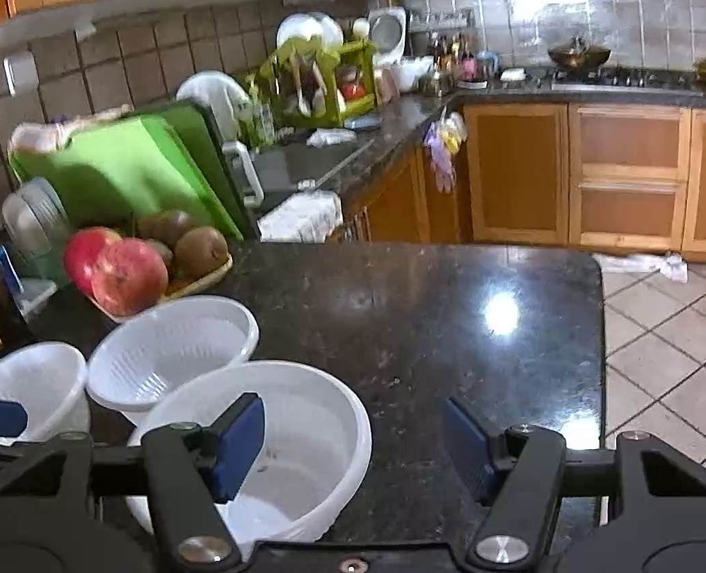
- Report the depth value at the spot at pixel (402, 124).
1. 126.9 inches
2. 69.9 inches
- 2
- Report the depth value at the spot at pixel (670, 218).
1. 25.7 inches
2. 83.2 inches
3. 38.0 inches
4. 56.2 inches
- 2
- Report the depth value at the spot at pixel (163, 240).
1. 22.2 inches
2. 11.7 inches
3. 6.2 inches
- 1
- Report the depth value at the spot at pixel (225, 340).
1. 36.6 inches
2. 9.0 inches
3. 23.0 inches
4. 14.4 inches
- 4
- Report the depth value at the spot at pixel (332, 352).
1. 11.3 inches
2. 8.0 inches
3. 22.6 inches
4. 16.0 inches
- 4
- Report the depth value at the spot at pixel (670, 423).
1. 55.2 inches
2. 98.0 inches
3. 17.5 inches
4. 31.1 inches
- 1
